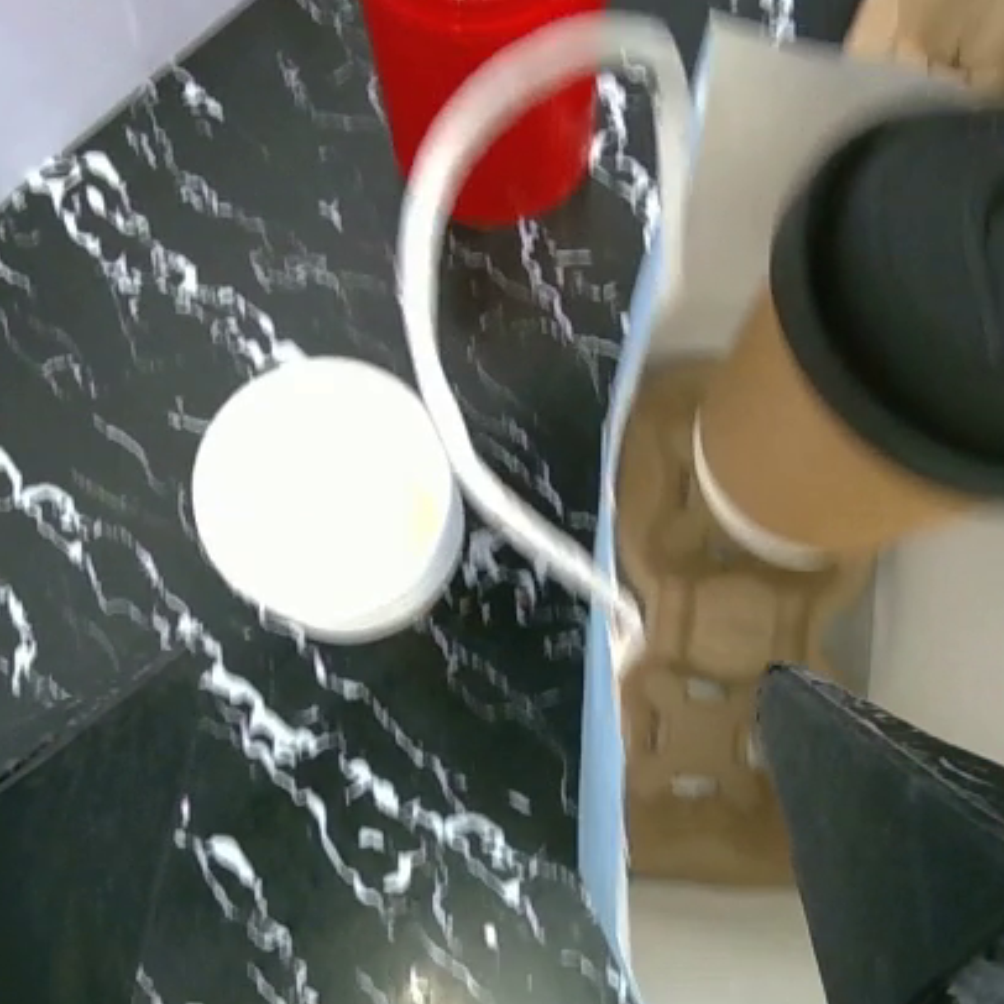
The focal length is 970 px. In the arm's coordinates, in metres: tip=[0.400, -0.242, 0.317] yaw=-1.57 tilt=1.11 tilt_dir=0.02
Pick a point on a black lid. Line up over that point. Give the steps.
Black lid: pixel (940, 255)
Going straight down, the gripper lands at: (513, 763)
Offset right in the image ≈ 0.084 m
Offset up in the image ≈ 0.082 m
Image right, in the arm's axes = (cos(yaw), sin(yaw)) = (cos(-1.57), sin(-1.57)) = (0.001, -1.000)
Image up, in the arm's axes = (-sin(yaw), cos(yaw)) = (1.000, 0.001)
Move = offset right × image right + offset up × image up = 0.084 × (0.001, -1.000) + 0.082 × (1.000, 0.001) = (0.082, -0.084) m
New position = tip + move = (0.400, -0.242) + (0.082, -0.084) = (0.482, -0.326) m
Distance to move = √(0.082² + (-0.084)²) = 0.117 m
Lined up to begin with (within 0.02 m)? 0.117 ≥ 0.02, so no
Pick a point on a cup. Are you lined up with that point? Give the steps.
Cup: pixel (433, 38)
Going straight down, the gripper lands at: (513, 763)
Offset right in the image ≈ -0.031 m
Offset up in the image ≈ 0.268 m
Image right, in the arm's axes = (cos(yaw), sin(yaw)) = (cos(-1.57), sin(-1.57)) = (0.001, -1.000)
Image up, in the arm's axes = (-sin(yaw), cos(yaw)) = (1.000, 0.001)
Move = offset right × image right + offset up × image up = -0.031 × (0.001, -1.000) + 0.268 × (1.000, 0.001) = (0.268, 0.031) m
New position = tip + move = (0.400, -0.242) + (0.268, 0.031) = (0.668, -0.211) m
Distance to move = √(0.268² + 0.031²) = 0.270 m
Lined up (within 0.02 m)? 0.270 ≥ 0.02, so no
